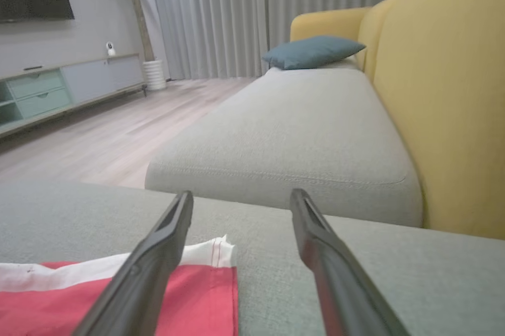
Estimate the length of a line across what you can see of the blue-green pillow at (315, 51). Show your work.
True size ≈ 51.8 cm
Opposite edges: (268, 62), (357, 42)
Size in pixels = √((357 - 268)² + (62 - 42)²) = 91 px
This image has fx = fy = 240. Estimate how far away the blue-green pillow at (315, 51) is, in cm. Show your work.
Depth = focal length · true size / size in pixels = 240 · 51.8 / 91 = 136.6 cm
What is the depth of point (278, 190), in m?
0.437
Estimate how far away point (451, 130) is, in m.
0.355
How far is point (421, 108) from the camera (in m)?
0.475
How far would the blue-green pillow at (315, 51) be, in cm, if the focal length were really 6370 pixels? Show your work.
Depth = focal length · true size / size in pixels = 6370 · 51.8 / 91 = 3626.0 cm
